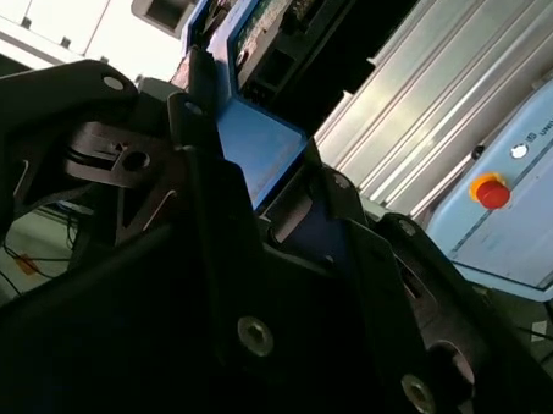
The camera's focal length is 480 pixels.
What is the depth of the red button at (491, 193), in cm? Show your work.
True span: about 3.1 cm
Edge pixels: (482, 184), (503, 205)
Span in the image = sqrt((503 - 482)^2 + (205 - 184)^2) = 30 px
Depth = focal length * true span / span in the image = 480 * 3.1 / 30 = 49.6 cm
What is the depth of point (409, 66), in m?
0.47
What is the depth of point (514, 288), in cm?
59.2
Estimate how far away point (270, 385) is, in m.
0.06
